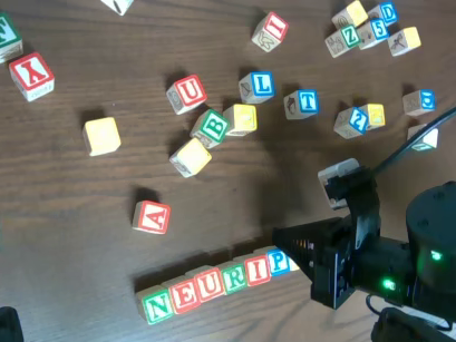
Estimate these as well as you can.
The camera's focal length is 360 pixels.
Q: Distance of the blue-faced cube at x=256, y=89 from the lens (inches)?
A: Approx. 17.2 inches
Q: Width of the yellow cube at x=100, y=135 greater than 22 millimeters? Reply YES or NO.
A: YES
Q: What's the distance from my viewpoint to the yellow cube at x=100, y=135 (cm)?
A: Approx. 36.2 centimeters
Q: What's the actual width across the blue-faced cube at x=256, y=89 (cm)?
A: Approx. 4.2 centimeters
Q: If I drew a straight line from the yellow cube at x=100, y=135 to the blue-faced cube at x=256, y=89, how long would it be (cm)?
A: Approx. 19.6 centimeters
